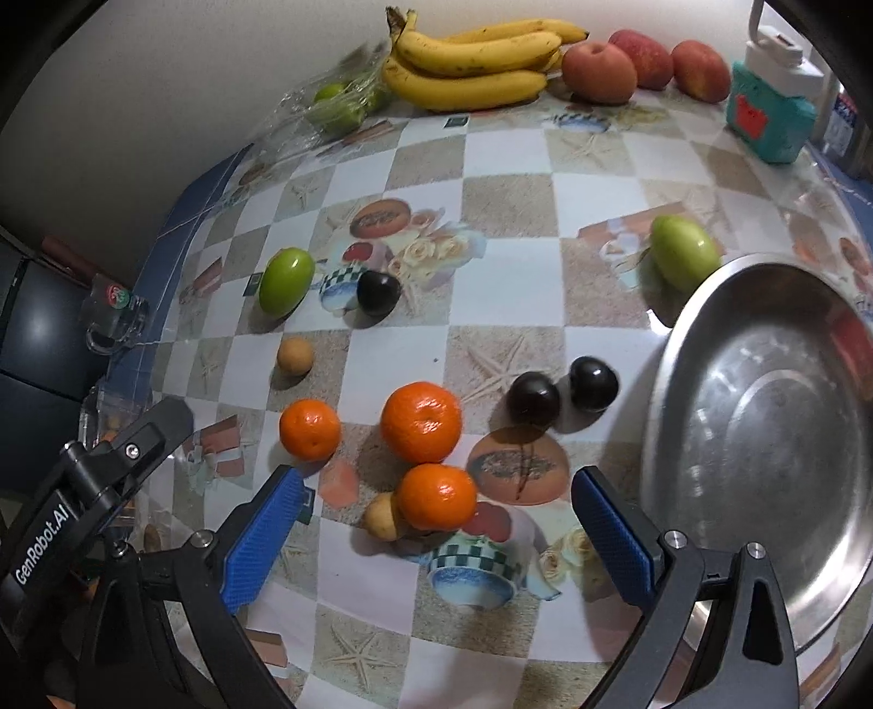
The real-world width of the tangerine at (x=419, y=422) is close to 4 cm.
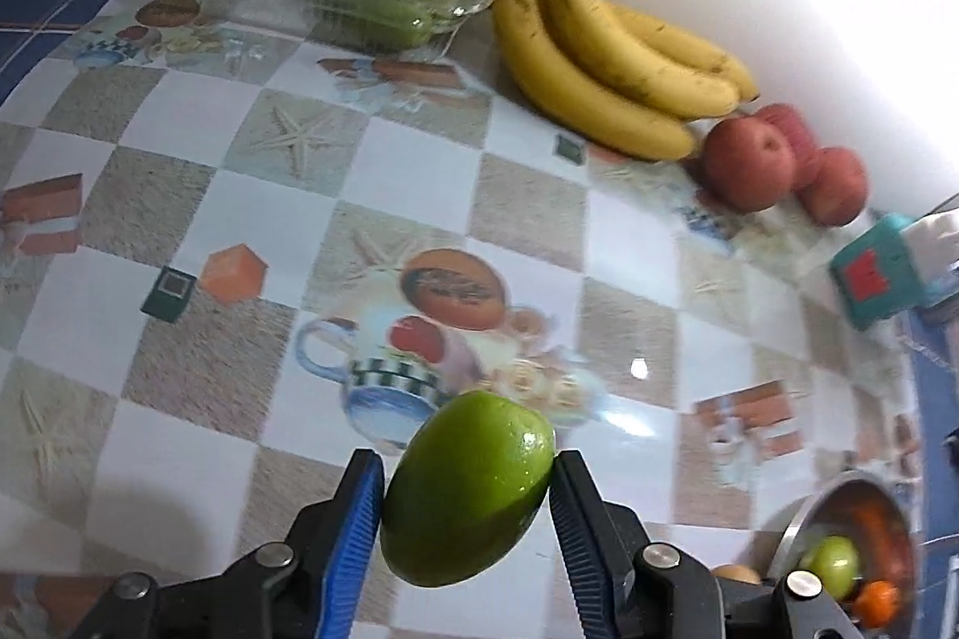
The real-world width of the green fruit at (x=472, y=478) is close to 3 cm.
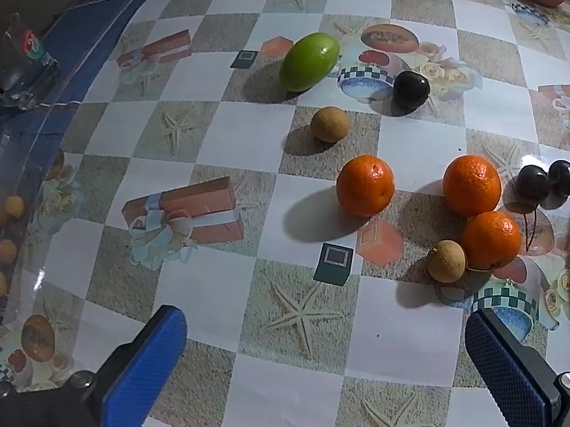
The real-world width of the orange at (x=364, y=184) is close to 3 cm.
